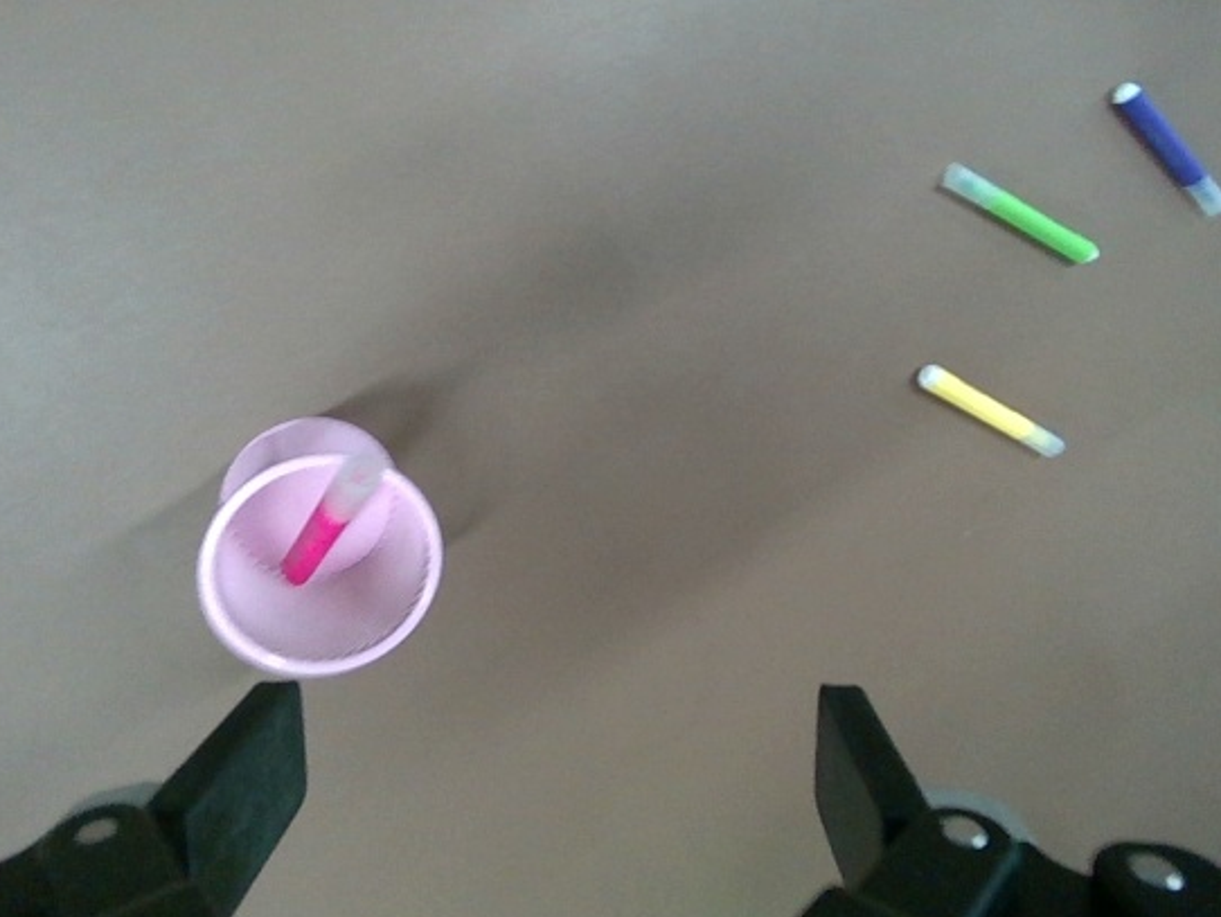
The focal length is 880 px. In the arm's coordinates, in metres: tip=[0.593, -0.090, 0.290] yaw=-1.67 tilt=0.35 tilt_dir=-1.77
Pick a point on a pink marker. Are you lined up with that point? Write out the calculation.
Pink marker: at (323, 526)
Going straight down, the gripper lands at: (423, 503)
Offset right in the picture: about -0.039 m
Offset up in the picture: about -0.009 m
Picture right, in the arm's axes = (cos(yaw), sin(yaw)) = (cos(-1.67), sin(-1.67)) = (-0.099, -0.995)
Picture up, in the arm's axes = (-sin(yaw), cos(yaw)) = (0.995, -0.099)
Move = offset right * picture right + offset up * picture up = -0.039 * (-0.099, -0.995) + (-0.009) * (0.995, -0.099) = (-0.005, 0.040) m
New position = tip + move = (0.593, -0.090) + (-0.005, 0.040) = (0.588, -0.050) m
Length of the move = sqrt((-0.005)^2 + 0.040^2) = 0.040 m
Lined up (within 0.02 m)? 0.040 >= 0.02, so no
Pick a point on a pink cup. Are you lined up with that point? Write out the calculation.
Pink cup: at (431, 577)
Going straight down, the gripper lands at: (423, 503)
Offset right in the picture: about 0.001 m
Offset up in the picture: about -0.032 m
Picture right, in the arm's axes = (cos(yaw), sin(yaw)) = (cos(-1.67), sin(-1.67)) = (-0.099, -0.995)
Picture up, in the arm's axes = (-sin(yaw), cos(yaw)) = (0.995, -0.099)
Move = offset right * picture right + offset up * picture up = 0.001 * (-0.099, -0.995) + (-0.032) * (0.995, -0.099) = (-0.032, 0.002) m
New position = tip + move = (0.593, -0.090) + (-0.032, 0.002) = (0.561, -0.088) m
Length of the move = sqrt((-0.032)^2 + 0.002^2) = 0.032 m
Lined up (within 0.02 m)? 0.032 >= 0.02, so no
